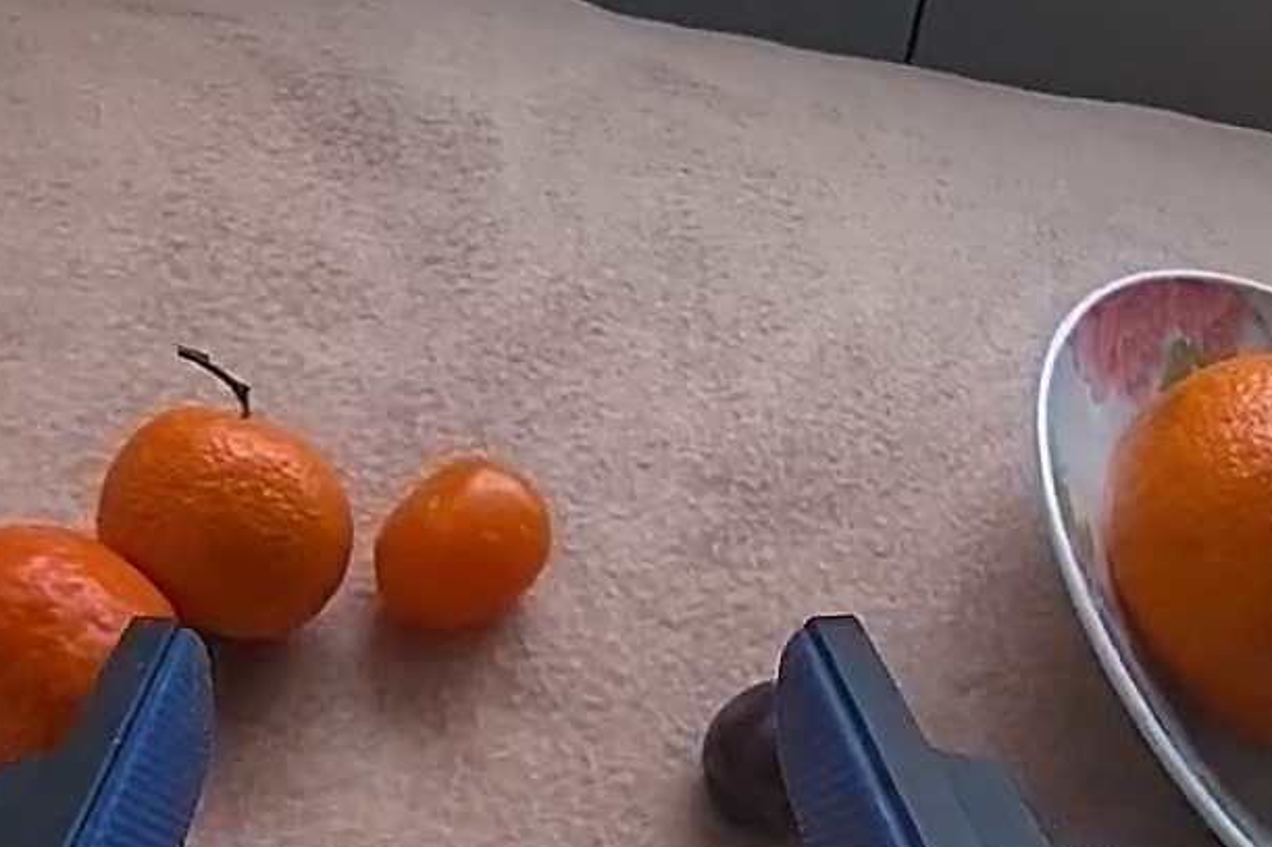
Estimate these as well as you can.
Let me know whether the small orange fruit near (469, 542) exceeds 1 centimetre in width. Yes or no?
Yes.
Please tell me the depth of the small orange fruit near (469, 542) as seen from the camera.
19.0 centimetres.
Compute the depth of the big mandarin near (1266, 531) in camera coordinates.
17.7 centimetres.
